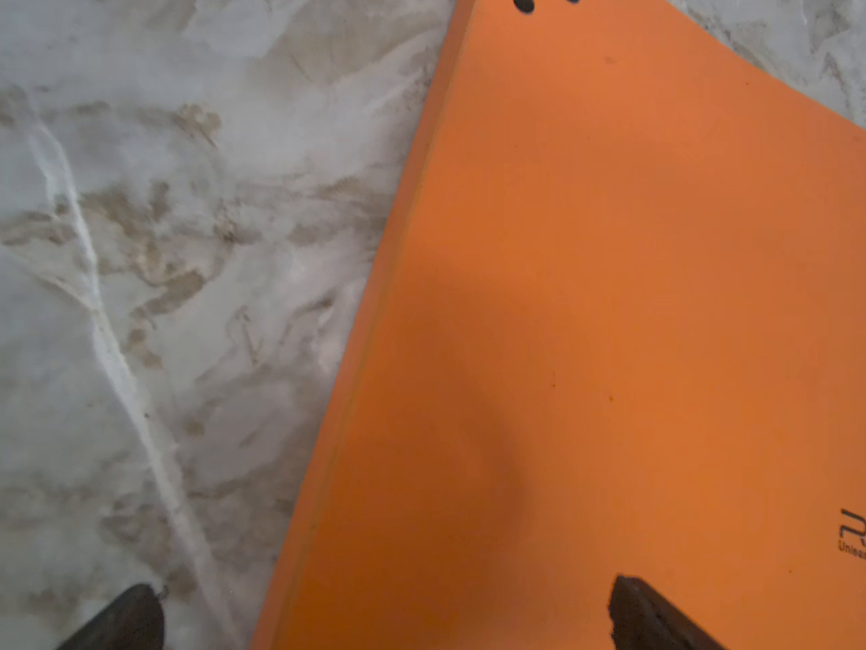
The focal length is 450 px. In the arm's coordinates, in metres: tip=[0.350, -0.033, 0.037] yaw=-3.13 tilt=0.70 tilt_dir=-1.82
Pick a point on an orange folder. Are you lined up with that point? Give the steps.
Orange folder: at (660, 346)
Where the gripper would land if it went straight down: (367, 589)
Gap right in the image ≈ 0.096 m
Gap up in the image ≈ 0.062 m
Image right, in the arm's axes = (cos(yaw), sin(yaw)) = (cos(-3.13), sin(-3.13)) = (-1.000, -0.012)
Image up, in the arm's axes = (-sin(yaw), cos(yaw)) = (0.012, -1.000)
Move = gap right × image right + gap up × image up = 0.096 × (-1.000, -0.012) + 0.062 × (0.012, -1.000) = (-0.095, -0.063) m
Goal = tip + move = (0.350, -0.033) + (-0.095, -0.063) = (0.255, -0.096) m
Distance to move = √((-0.095)² + (-0.063)²) = 0.114 m
Lined up (within 0.02 m)? 0.114 ≥ 0.02, so no
